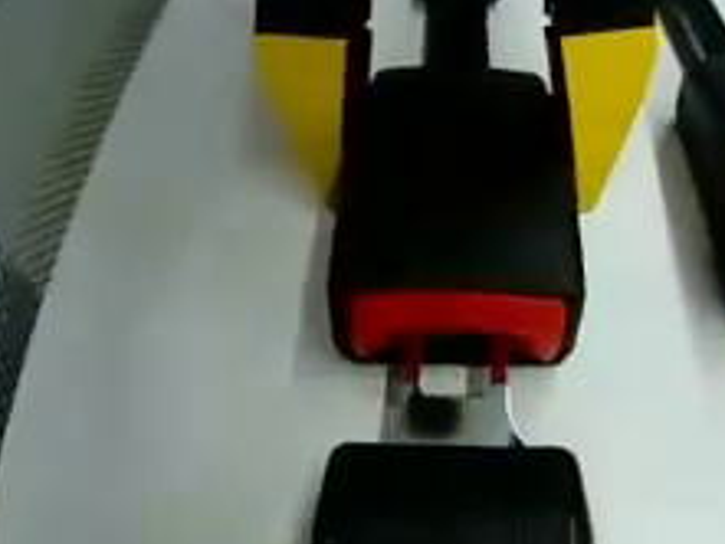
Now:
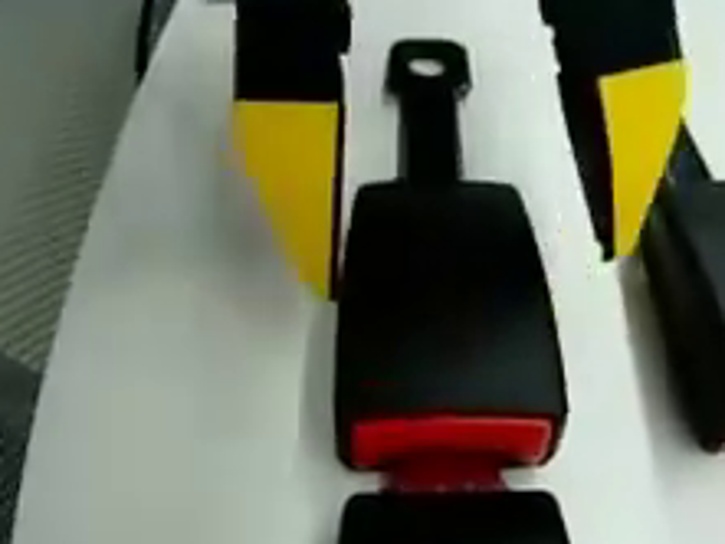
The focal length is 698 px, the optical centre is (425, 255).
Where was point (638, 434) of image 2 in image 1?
[672, 305]
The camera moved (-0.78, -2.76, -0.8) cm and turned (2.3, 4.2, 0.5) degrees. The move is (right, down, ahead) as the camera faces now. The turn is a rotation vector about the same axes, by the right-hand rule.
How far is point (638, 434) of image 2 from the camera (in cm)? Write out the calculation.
Same point in image 1: (672, 305)
Lens distortion: too large to triangulate
Depth: about 17.7 cm
